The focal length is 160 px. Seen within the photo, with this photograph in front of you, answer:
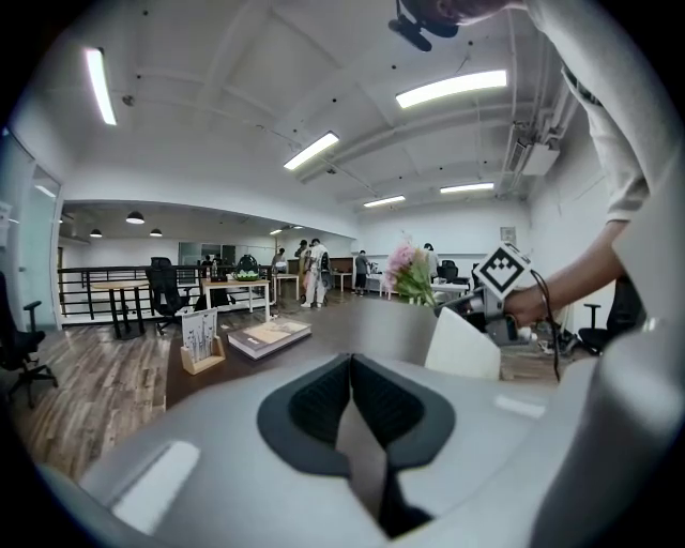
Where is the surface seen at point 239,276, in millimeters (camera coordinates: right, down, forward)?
(-1609, 41, 2150)

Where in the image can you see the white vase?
(462, 345)

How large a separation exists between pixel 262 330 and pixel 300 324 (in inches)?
5.16

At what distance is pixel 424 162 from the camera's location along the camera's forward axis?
302.0cm

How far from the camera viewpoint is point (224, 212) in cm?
275.0

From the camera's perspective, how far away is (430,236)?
454.9cm

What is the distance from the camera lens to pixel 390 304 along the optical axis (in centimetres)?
107.1

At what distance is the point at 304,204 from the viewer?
13.710 feet

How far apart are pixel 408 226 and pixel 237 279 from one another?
4.85 metres

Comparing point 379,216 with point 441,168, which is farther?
point 379,216

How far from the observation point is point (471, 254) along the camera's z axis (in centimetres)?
394.4

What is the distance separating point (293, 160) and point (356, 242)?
13.297 feet

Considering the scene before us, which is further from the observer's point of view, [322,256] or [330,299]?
[330,299]

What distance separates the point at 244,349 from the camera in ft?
1.23

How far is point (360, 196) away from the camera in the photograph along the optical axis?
4.63m

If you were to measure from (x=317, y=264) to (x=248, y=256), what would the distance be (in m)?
1.54

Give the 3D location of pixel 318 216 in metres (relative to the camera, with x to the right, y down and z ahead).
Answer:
(-0.840, -1.697, 4.575)

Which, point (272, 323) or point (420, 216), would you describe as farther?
point (420, 216)
